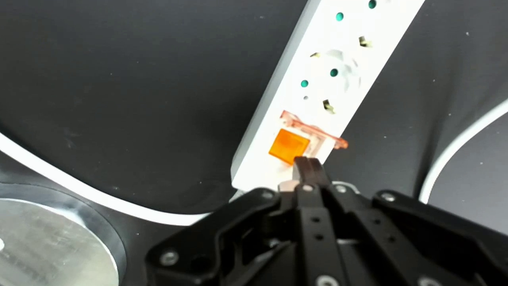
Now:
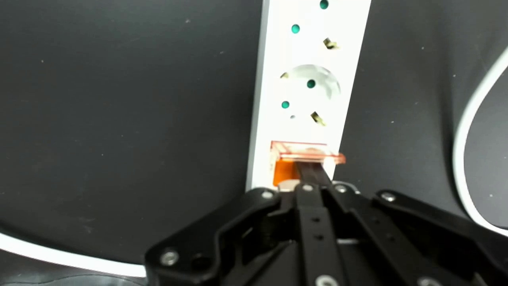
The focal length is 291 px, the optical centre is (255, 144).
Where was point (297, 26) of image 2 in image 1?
[341, 14]
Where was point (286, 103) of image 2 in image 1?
[305, 82]
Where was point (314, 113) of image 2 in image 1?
[326, 101]
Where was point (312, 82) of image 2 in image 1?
[335, 71]
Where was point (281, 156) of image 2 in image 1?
[287, 126]
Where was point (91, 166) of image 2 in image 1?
[95, 81]
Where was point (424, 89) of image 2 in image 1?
[422, 117]
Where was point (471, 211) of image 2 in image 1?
hidden
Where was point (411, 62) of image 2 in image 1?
[420, 90]
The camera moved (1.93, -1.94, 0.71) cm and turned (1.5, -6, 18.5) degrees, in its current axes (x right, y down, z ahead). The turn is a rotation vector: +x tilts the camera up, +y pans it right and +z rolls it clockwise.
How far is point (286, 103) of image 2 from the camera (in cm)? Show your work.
Same point in image 1: (305, 82)
Lens distortion: small
Corrected for the turn = (305, 82) rotated by (-1.5, 6, -18.5) degrees = (315, 71)
Parallax in y = 71 - 103 = -32 px
Pixels from centre = 71 - 144 = -73 px
Depth = (focal length * move down - pixels from centre * move ahead) / parallax = (291 * (-1.94) - (-73) * 0.71) / (-32) = (-564.54 - (-51.83)) / (-32) = -512.71 / (-32) = 16.0 cm
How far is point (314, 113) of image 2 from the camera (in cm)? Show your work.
Same point in image 1: (326, 101)
Lens distortion: small
Corrected for the turn = (326, 101) rotated by (-1.5, 6, -18.5) degrees = (342, 82)
Parallax in y = 82 - 113 = -31 px
Pixels from centre = 82 - 144 = -62 px
Depth = (focal length * move down - pixels from centre * move ahead) / parallax = (291 * (-1.94) - (-62) * 0.71) / (-31) = (-564.54 - (-44.02)) / (-31) = -520.52 / (-31) = 16.8 cm
